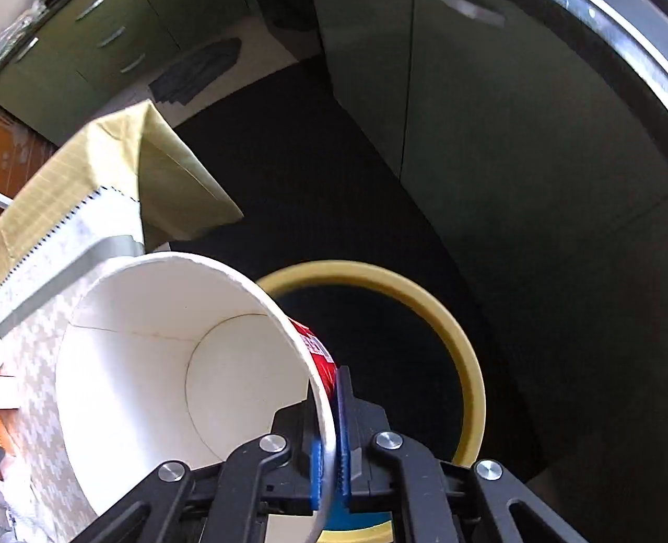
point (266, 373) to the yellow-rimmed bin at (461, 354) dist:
14 centimetres
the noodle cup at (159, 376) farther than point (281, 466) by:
9 centimetres
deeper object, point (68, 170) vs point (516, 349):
Point (516, 349)
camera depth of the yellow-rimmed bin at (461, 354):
21 centimetres
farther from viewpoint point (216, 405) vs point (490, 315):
Point (490, 315)
